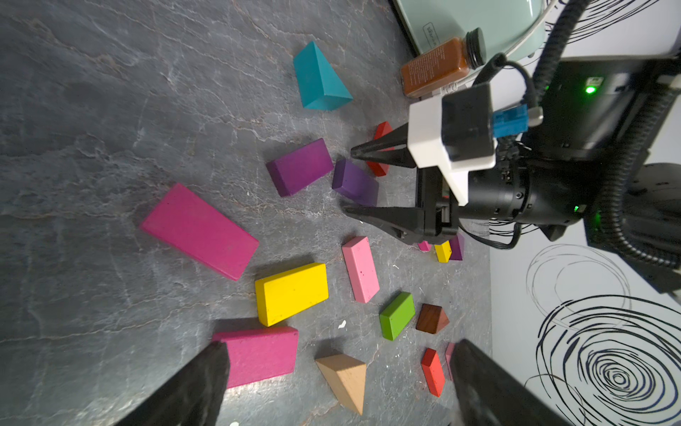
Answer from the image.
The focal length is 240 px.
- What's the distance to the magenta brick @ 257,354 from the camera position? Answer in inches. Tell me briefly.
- 6.4 in from the camera.
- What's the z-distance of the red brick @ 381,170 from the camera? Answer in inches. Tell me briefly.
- About 11.4 in.
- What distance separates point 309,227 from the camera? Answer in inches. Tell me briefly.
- Estimated at 8.6 in.
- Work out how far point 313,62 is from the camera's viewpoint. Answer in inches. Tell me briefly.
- Around 7.9 in.
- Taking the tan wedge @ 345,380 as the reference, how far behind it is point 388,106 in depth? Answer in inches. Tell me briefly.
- Something like 5.3 in.
